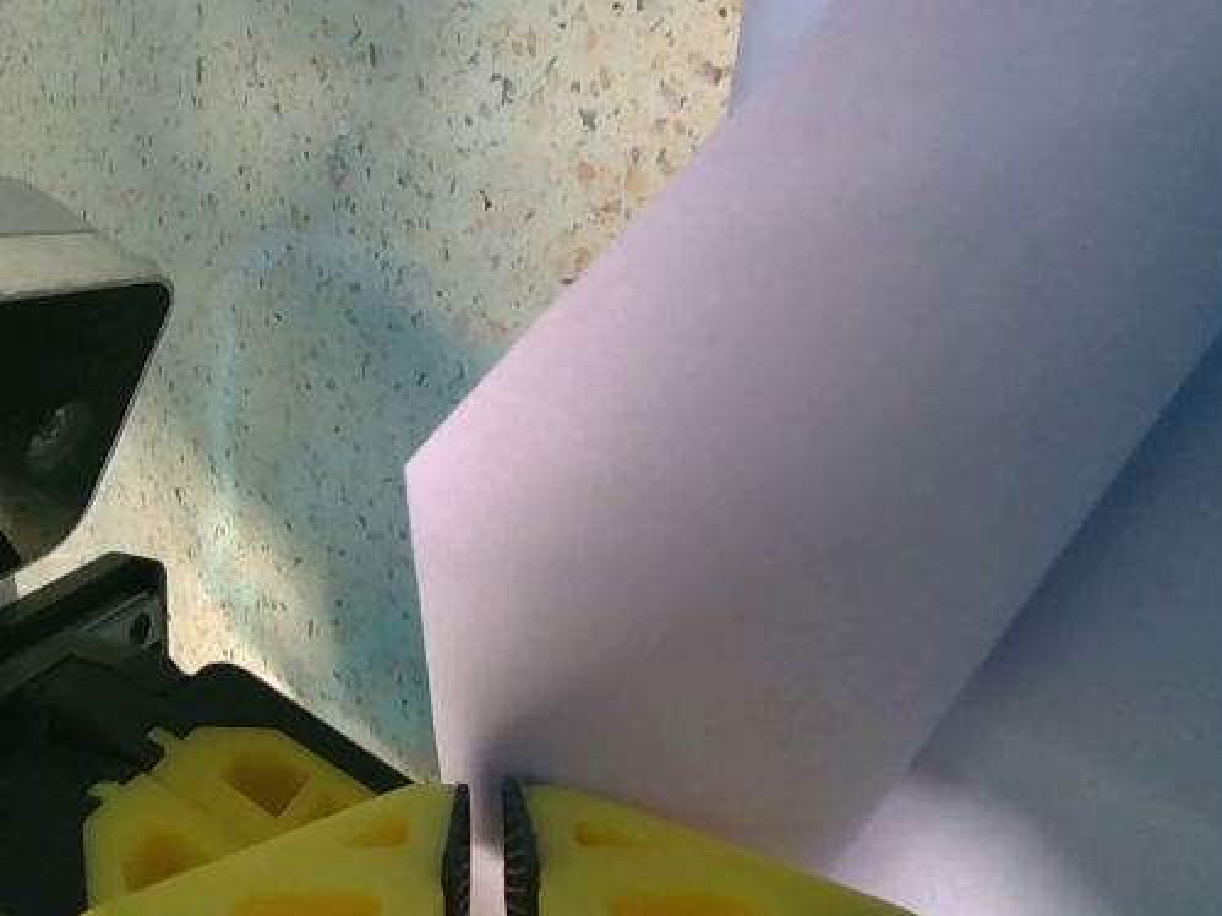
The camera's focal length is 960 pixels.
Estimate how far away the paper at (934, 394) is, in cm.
8.0
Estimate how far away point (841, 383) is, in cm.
7.5
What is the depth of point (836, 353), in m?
0.075
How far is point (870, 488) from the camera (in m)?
0.078
